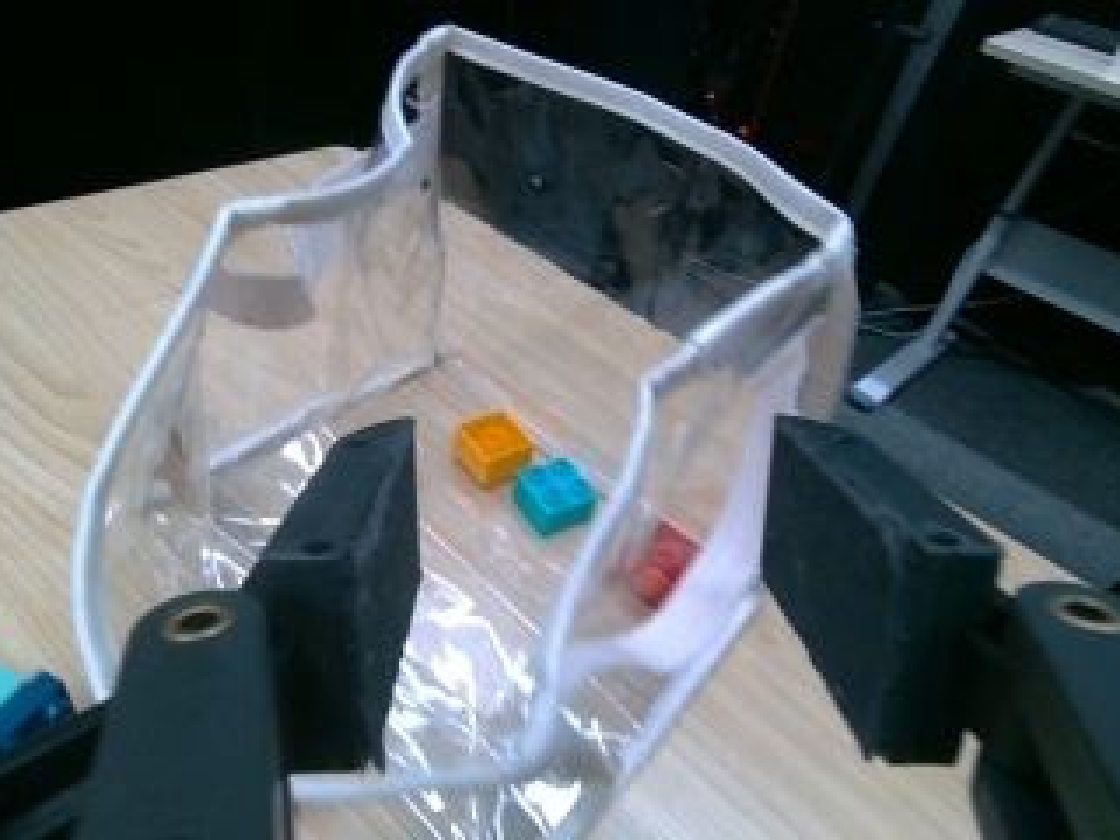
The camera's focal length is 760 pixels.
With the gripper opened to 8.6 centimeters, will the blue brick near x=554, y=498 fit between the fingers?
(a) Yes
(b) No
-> a
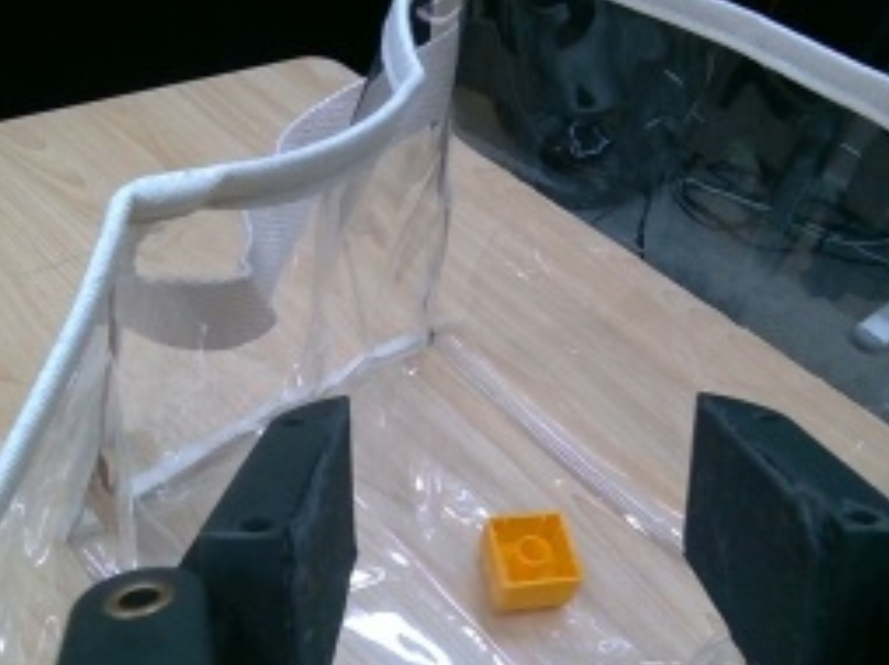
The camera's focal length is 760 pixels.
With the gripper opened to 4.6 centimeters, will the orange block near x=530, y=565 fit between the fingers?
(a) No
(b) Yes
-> b
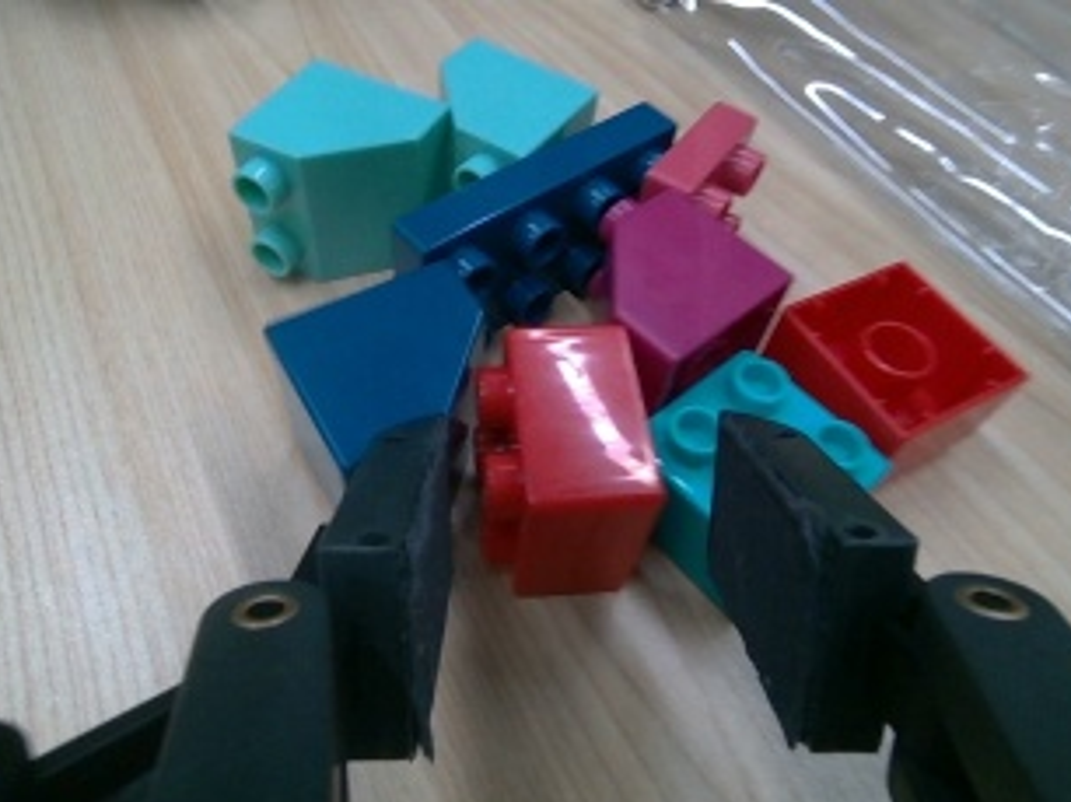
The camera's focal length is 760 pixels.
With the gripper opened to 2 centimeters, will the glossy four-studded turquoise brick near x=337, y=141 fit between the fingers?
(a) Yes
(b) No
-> b
